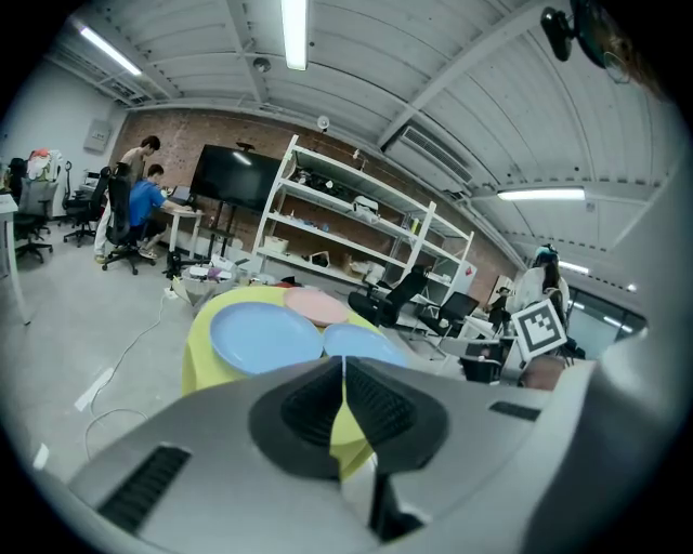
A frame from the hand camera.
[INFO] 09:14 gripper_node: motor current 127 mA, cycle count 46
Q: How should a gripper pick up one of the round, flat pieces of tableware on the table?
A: Pinch it gently by the rim and keep it level while lifting.
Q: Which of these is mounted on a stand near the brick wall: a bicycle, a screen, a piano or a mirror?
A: Screen
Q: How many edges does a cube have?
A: Twelve edges
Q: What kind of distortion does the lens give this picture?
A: It has a strong fisheye distortion, with curved lines and dark corners.
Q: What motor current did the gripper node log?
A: 127 mA
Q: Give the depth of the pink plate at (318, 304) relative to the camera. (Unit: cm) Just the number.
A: 64
